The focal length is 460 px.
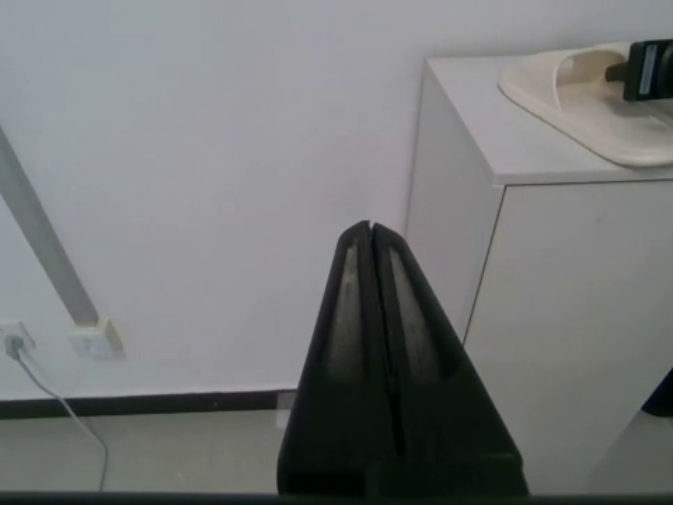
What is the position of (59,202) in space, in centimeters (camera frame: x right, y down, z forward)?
(-46.4, -8.3, 75.6)

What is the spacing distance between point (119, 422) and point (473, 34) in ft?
3.81

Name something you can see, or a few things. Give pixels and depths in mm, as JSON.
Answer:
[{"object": "cabinet", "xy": [616, 267], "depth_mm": 457}]

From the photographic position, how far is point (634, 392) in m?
0.62

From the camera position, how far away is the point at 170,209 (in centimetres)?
77.4

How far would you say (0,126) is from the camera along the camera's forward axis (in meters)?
0.67

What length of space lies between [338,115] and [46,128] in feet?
1.42

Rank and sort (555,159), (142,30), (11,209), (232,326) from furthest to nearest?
(232,326), (11,209), (142,30), (555,159)

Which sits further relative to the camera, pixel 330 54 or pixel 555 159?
pixel 330 54

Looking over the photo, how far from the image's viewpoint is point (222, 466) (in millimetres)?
1071

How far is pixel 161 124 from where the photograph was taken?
67.8 centimetres

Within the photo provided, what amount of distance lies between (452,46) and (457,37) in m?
0.01

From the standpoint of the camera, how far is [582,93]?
19.68 inches

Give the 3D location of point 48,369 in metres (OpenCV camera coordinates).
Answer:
(-0.666, 0.270, 1.036)

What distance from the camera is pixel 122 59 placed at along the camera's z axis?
2.031ft

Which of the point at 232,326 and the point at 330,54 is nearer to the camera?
the point at 330,54

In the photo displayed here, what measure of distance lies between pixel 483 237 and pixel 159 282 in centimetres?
66.2

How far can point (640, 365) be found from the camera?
1.898 ft
